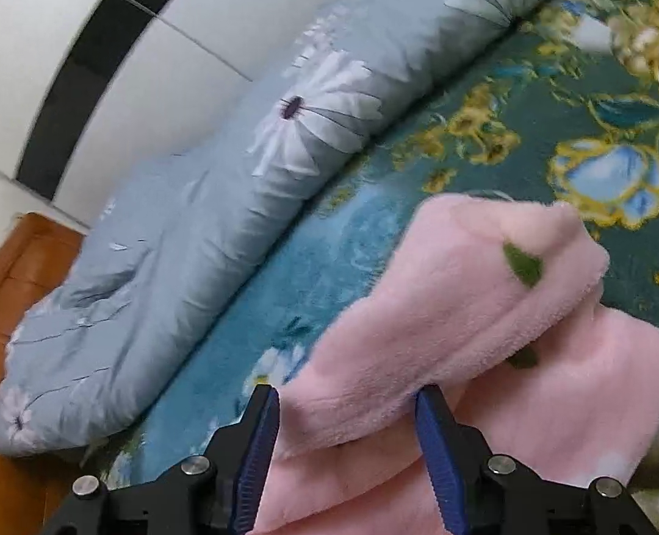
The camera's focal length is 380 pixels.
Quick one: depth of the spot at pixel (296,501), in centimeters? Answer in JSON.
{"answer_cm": 13.2}

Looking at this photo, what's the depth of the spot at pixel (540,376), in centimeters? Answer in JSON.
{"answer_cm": 12.0}

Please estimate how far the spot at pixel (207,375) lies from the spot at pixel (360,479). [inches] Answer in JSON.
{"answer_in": 14.4}

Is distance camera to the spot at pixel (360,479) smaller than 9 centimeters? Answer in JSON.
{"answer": false}

